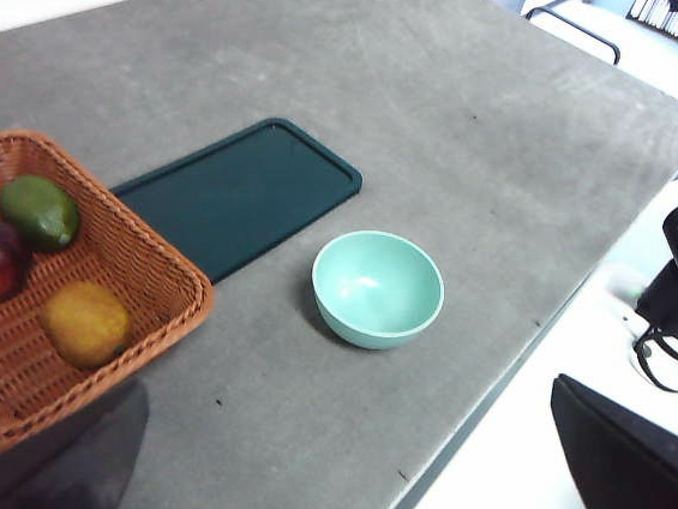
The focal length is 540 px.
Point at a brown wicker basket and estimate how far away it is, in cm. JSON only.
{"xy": [31, 369], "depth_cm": 43.0}
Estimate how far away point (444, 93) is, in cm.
82.1
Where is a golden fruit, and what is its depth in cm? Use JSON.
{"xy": [87, 324], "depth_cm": 41.1}
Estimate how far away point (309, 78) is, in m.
0.785
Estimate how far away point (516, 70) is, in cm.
90.5
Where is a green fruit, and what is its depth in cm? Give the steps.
Pixel: (39, 211)
Opposite edges: (10, 180), (71, 243)
Apparent span = √((71 - 10)² + (243 - 180)²) = 88 px
Actual span ≈ 7.7 cm
Depth = focal length · actual span / apparent span = 540 · 7.7 / 88 = 47.2 cm
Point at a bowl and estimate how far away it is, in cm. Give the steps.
Pixel: (377, 289)
Opposite edges: (321, 317), (429, 256)
Apparent span = √((429 - 321)² + (317 - 256)²) = 124 px
Actual span ≈ 11.6 cm
Depth = focal length · actual span / apparent span = 540 · 11.6 / 124 = 50.5 cm
